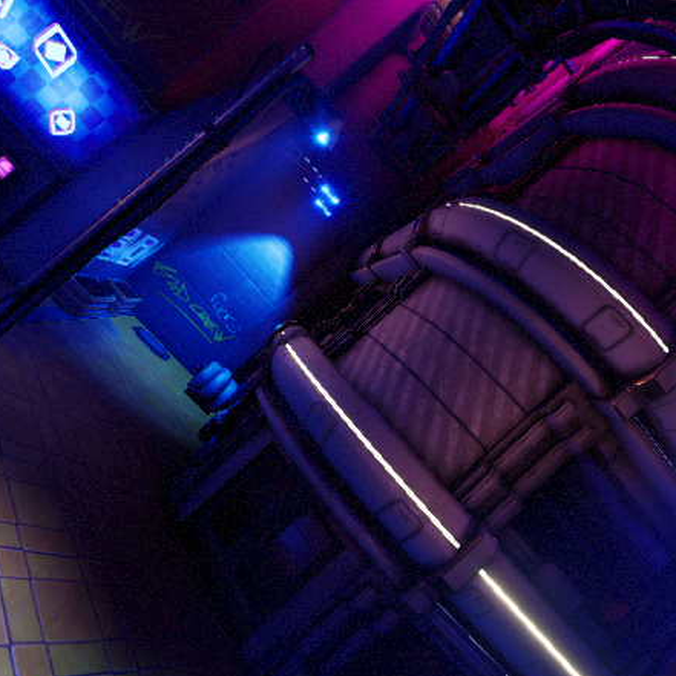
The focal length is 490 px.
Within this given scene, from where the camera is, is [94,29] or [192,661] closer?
[192,661]

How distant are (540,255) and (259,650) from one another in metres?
8.48

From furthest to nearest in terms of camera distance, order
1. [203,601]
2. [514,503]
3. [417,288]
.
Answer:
[417,288], [203,601], [514,503]

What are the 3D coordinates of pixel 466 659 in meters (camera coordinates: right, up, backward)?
(2.46, -6.14, -9.01)

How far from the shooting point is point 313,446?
8787mm

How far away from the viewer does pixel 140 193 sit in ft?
9.73

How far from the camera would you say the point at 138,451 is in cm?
1149

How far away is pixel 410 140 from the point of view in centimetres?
1817

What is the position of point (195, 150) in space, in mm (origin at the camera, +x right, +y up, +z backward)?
(-838, 1102, -2994)

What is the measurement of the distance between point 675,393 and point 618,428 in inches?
43.0

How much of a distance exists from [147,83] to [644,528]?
16746mm

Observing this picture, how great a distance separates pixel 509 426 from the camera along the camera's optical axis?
8.69 meters

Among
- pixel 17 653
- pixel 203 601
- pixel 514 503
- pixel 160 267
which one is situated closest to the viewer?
pixel 17 653

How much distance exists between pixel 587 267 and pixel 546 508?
4.58 metres

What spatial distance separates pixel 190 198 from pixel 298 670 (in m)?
14.8

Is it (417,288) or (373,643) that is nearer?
(373,643)

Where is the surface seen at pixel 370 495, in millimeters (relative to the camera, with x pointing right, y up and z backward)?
(536, -2579, -7861)

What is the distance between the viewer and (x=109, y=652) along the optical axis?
6.39 metres

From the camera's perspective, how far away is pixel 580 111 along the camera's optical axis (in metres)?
10.8

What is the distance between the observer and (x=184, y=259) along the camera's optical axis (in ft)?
67.5

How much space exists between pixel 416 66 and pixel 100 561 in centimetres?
1429

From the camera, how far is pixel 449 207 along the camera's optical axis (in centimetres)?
1038

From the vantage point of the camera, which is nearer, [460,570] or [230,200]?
[460,570]
